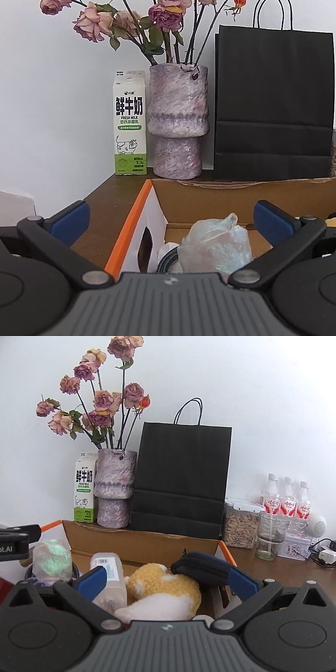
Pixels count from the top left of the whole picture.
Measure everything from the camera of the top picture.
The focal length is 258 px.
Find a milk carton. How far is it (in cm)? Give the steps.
Position in the image: (130, 122)
Opposite edges: (129, 71), (131, 174)
Apparent span = √((131 - 129)² + (174 - 71)²) = 103 px
Physical span ≈ 23.3 cm
Depth = focal length · physical span / apparent span = 258 · 23.3 / 103 = 58.4 cm
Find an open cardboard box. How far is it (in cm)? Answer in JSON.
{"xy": [243, 201], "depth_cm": 32.9}
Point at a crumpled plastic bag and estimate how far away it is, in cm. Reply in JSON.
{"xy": [219, 243], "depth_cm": 18.0}
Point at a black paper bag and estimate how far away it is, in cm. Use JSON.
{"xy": [274, 101], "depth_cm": 48.8}
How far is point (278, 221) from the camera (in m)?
0.106
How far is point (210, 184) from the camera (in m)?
0.330
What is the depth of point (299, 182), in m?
0.319
